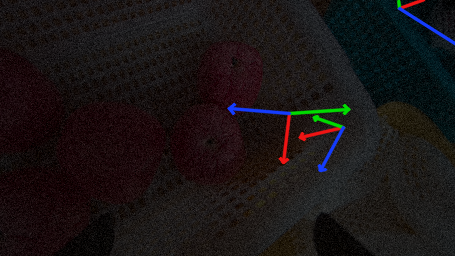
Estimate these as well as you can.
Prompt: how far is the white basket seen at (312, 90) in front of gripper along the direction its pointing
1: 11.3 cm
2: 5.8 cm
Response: 1

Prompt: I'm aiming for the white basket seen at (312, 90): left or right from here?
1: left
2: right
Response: 2

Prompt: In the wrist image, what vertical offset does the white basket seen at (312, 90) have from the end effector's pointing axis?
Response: up 1.7 cm

